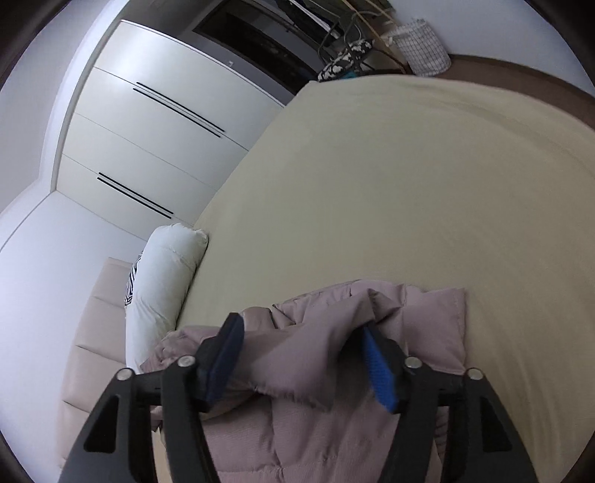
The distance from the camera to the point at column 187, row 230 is 904 mm.
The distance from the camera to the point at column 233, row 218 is 828 mm.
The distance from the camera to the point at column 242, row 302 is 488 mm.
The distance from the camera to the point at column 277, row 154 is 775 mm.
